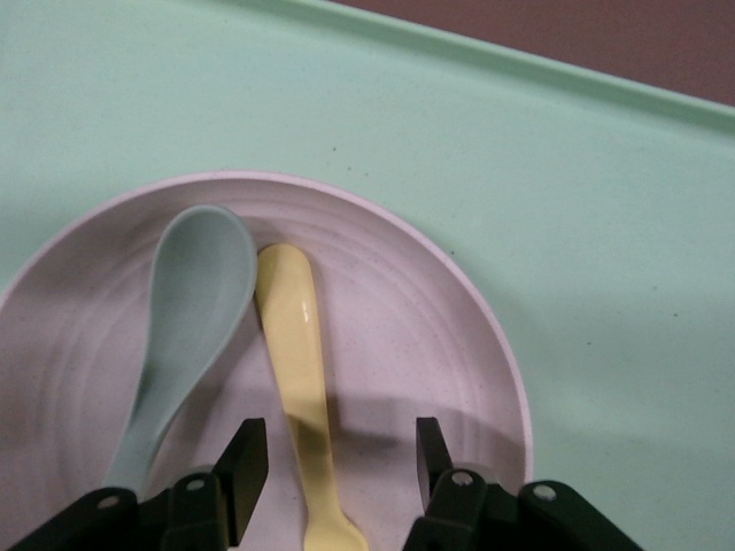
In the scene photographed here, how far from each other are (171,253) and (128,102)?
0.222ft

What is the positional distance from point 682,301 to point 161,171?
0.211m

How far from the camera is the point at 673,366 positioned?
175 mm

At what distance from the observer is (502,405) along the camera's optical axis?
157mm

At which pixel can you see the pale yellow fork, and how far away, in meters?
(301,367), 0.164 meters

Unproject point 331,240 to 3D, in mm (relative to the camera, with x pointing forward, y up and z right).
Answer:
(169, 14, -15)

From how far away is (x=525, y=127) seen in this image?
171 mm

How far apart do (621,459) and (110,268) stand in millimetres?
210

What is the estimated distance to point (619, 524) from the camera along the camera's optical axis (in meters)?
0.177

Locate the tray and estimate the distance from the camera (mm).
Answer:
[573,217], 173 mm

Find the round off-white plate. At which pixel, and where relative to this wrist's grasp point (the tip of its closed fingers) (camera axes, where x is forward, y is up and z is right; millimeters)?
(435, 333), offset (7, 38, 36)

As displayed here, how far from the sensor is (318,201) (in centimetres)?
15.5

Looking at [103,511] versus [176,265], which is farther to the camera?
[176,265]

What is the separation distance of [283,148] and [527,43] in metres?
0.103

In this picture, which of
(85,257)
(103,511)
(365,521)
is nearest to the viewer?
(103,511)

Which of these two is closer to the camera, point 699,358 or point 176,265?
point 176,265

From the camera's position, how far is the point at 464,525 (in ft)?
0.296

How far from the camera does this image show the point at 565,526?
9.4 cm

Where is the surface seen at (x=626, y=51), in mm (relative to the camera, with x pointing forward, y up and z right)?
(171, 88, 100)

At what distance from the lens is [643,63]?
0.171m

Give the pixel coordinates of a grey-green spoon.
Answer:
(190,311)
